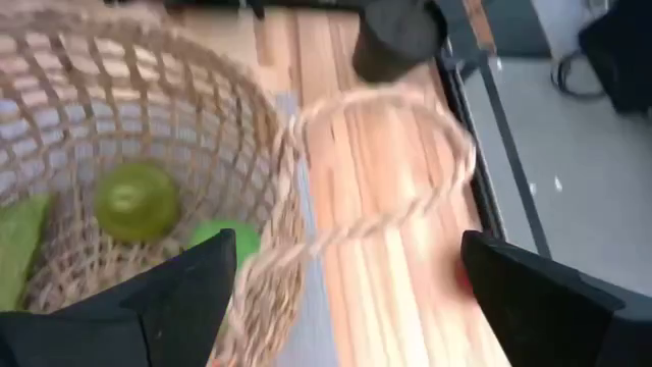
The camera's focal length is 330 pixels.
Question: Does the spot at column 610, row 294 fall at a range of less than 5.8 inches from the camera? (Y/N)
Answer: Y

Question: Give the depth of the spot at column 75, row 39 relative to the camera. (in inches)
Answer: 10.0

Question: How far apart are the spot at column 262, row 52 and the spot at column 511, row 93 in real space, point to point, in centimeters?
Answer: 180.0

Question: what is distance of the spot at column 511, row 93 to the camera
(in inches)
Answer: 72.1

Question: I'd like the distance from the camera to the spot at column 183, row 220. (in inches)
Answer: 14.4

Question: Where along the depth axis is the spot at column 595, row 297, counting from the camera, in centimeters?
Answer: 6.3

